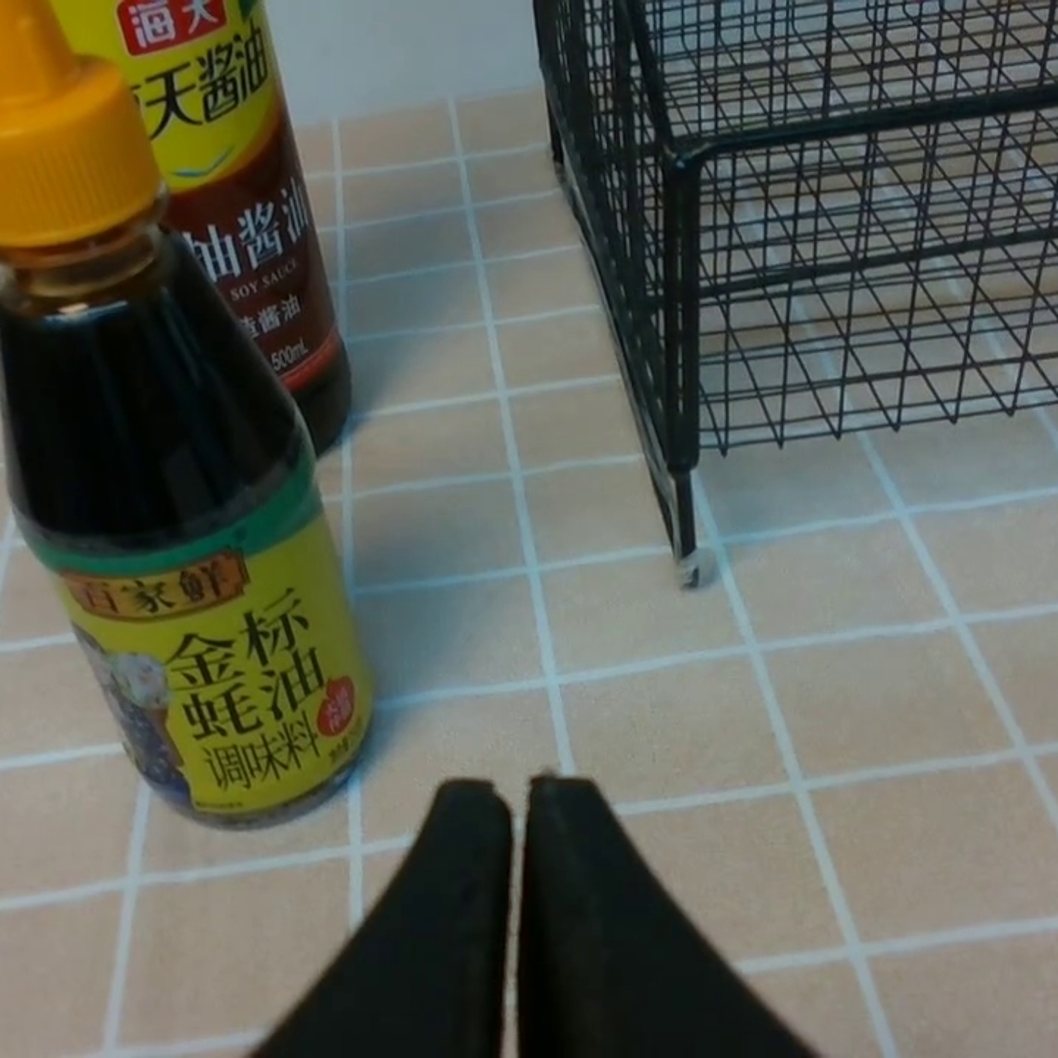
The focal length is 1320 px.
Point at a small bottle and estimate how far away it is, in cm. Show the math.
Location: (175, 485)
Edge pixels: (3, 435), (271, 369)
Apparent size = sqrt((271 - 3)^2 + (435 - 369)^2) = 276 px
Real size: about 4.6 cm
Distance from the camera = focal length * real size / apparent size = 1320 * 4.6 / 276 = 22.0 cm
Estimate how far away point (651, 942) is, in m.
0.086
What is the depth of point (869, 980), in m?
0.243
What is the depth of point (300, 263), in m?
0.345
